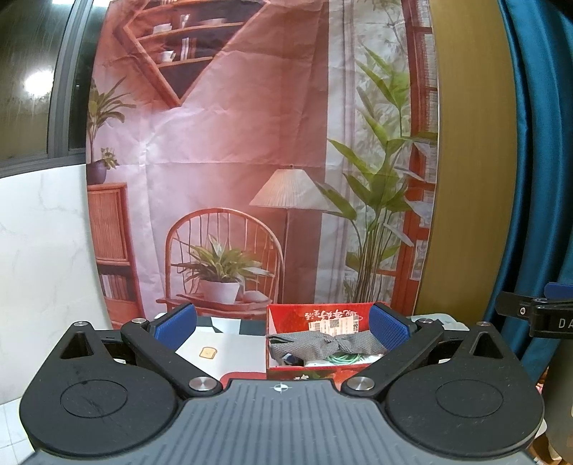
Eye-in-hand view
The point at column 120, row 155 lies at roughly 29.2 in from the camera.
Relative to the camera, the point at column 312, row 121 sits at a depth of 28.5 in.
The point at column 110, row 80 sits 26.3 in from the camera.
The z-distance from the camera to the point at column 302, row 375 is 16.0 in.
Seen from the camera, the point at column 367, row 78 lies at a depth of 26.9 in.
